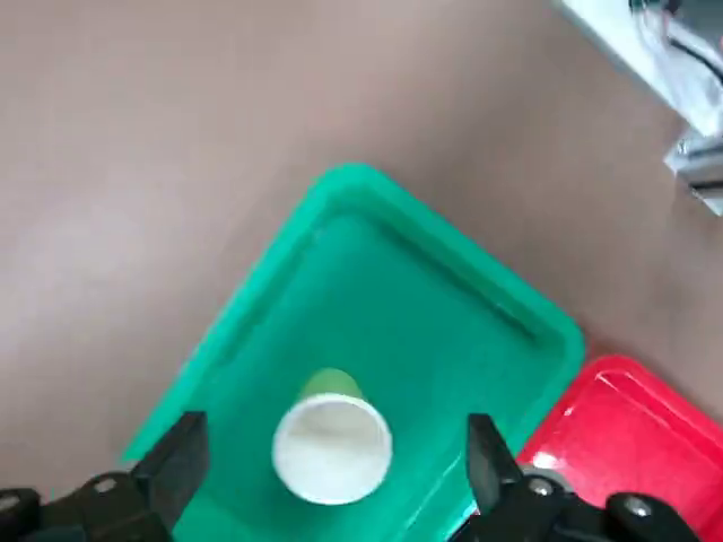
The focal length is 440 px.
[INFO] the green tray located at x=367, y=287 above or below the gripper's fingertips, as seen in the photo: above
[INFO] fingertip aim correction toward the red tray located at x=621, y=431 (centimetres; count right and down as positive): [24, 12]
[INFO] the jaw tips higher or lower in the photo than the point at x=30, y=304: lower
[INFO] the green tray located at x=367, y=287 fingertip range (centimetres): 21
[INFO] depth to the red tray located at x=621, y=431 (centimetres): 40
